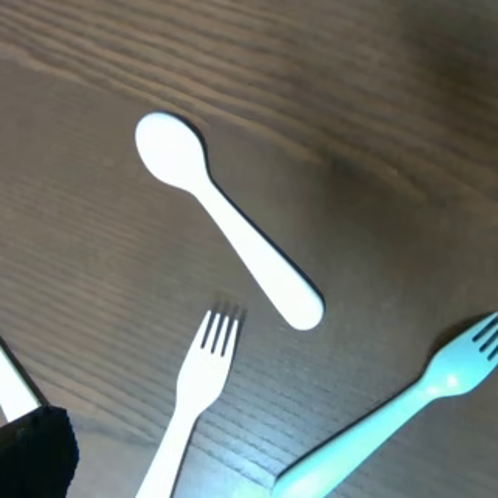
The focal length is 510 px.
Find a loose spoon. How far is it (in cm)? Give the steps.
Pixel: (261, 259)
Edge pixels: (143, 117), (318, 322)
Apparent size = √((318 - 143)² + (322 - 117)²) = 270 px
True size ≈ 16.0 cm
Depth = focal length × true size / apparent size = 510 × 16.0 / 270 = 30.2 cm
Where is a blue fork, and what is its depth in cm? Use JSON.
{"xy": [399, 419], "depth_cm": 26.9}
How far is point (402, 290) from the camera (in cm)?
28.2
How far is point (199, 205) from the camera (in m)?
0.296
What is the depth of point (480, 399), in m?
0.272
